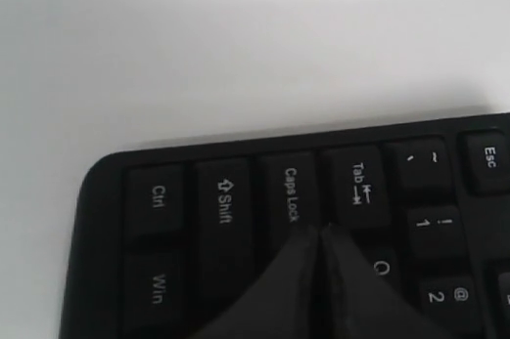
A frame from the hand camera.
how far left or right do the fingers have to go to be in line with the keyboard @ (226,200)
Around 2.5 cm to the left.
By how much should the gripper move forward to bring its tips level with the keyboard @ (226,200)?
Around 2.0 cm forward.
